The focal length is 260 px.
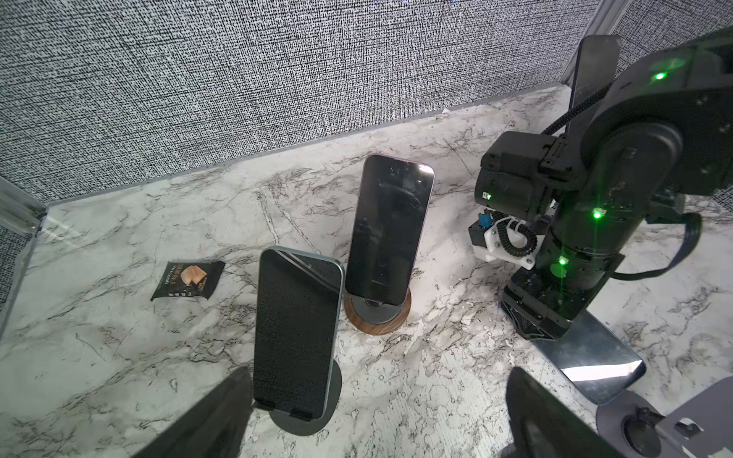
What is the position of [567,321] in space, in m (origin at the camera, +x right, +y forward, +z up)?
(0.192, 0.256, -0.082)

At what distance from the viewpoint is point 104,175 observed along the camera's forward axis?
45.0 cm

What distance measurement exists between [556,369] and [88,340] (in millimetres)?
579

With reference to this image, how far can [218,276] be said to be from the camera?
36.2cm

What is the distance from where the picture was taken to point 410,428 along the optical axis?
0.921 ft

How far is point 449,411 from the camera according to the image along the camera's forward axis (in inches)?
11.37

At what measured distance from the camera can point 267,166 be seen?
0.48 metres

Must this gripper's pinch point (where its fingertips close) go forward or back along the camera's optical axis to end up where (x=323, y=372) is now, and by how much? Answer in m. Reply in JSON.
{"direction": "forward", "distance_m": 0.126}

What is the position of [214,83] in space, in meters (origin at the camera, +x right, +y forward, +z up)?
(-0.262, 0.418, 0.229)

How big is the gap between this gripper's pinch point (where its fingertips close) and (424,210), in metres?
0.18

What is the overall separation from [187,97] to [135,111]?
0.261 ft

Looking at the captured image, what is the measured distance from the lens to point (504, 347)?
0.32 meters

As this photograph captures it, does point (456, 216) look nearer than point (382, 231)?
No

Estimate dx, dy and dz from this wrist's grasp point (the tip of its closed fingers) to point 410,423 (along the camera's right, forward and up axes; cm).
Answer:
(4.0, 18.7, -14.7)

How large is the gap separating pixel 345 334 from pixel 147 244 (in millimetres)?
331

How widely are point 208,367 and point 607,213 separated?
0.42 metres

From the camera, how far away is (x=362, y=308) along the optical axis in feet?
1.10

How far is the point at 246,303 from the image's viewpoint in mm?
347

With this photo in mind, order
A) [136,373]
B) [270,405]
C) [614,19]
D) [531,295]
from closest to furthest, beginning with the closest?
[270,405] → [531,295] → [136,373] → [614,19]

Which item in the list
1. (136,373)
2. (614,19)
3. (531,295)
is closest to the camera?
(531,295)

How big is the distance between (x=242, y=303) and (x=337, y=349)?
143mm

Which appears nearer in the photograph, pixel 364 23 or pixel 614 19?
pixel 364 23

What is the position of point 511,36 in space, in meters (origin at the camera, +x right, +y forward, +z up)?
(0.291, 0.547, 0.393)

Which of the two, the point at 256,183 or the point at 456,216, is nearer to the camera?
the point at 456,216

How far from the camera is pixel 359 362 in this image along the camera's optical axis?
1.026ft

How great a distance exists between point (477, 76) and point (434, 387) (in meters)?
0.60

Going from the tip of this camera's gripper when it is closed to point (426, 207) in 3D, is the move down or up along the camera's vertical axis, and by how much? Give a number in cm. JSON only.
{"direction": "up", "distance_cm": 7.4}
